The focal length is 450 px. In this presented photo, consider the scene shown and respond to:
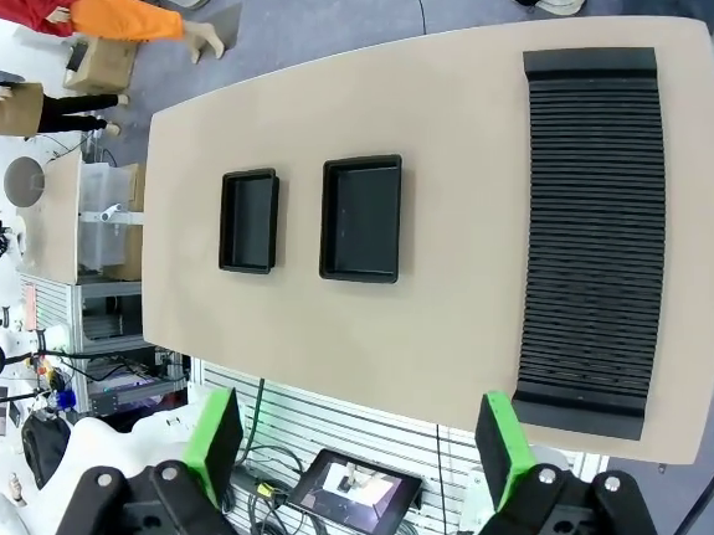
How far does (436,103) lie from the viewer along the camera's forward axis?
0.629 m

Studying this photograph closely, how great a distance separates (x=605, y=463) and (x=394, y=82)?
720 millimetres

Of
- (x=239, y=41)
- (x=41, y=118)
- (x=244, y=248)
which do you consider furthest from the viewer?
(x=41, y=118)

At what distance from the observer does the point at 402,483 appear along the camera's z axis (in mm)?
798

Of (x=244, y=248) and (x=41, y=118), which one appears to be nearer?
(x=244, y=248)

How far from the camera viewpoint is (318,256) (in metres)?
0.751

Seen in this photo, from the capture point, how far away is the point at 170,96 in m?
2.442

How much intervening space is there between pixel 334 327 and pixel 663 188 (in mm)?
541

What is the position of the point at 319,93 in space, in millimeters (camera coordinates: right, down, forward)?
(-65, -308, 746)

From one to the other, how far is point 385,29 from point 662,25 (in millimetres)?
1397

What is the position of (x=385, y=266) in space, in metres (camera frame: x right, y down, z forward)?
(0.044, -0.002, 0.681)

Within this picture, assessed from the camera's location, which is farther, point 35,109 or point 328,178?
point 35,109

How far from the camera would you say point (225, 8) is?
7.174ft

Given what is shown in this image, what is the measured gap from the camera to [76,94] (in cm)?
293.5

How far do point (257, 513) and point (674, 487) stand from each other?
1347mm

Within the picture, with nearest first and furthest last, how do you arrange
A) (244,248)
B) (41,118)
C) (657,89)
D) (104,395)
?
(657,89)
(244,248)
(104,395)
(41,118)

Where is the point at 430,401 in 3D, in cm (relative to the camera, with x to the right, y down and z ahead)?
(11.1, 20.2, 64.5)

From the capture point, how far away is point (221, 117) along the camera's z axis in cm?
88.6

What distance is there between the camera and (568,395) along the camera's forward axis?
512 mm

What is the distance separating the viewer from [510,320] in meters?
0.578

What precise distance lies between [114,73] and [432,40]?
2.925 meters

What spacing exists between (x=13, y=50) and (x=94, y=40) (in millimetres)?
904
